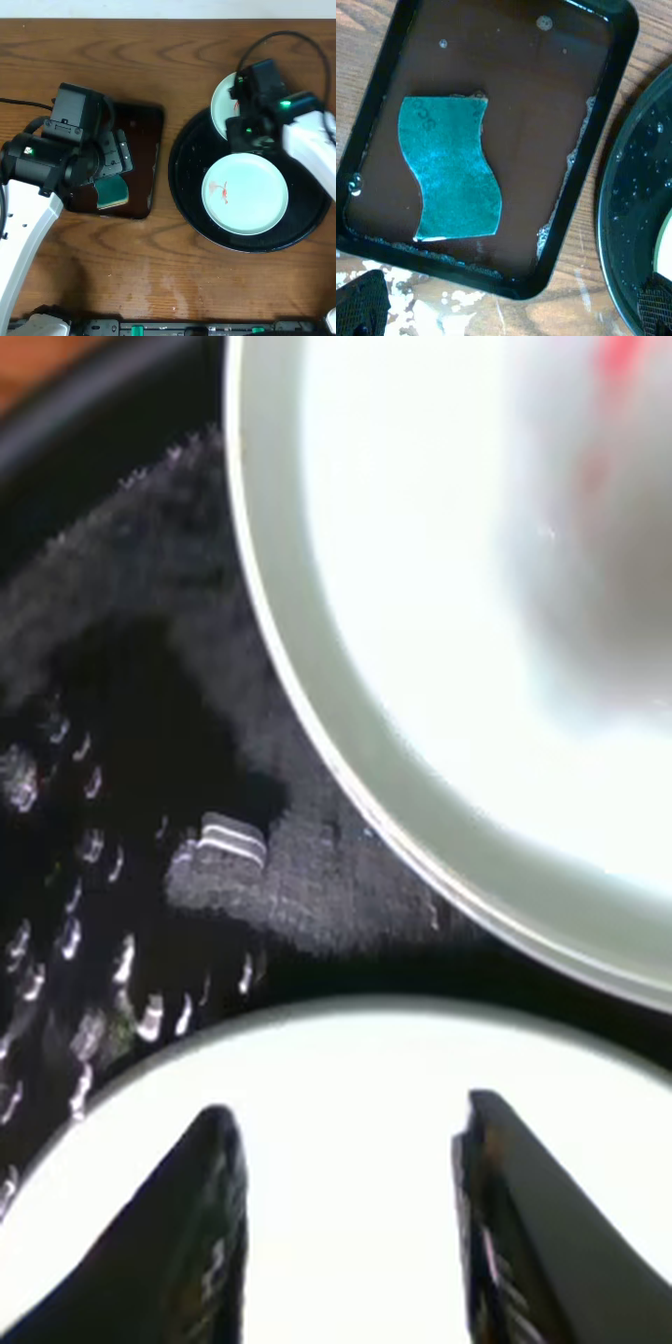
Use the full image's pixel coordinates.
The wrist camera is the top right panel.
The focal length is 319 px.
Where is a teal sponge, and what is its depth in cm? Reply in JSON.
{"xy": [448, 166], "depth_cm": 27.7}
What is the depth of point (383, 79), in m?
0.251
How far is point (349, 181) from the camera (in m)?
0.256
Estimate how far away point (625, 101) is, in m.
0.310
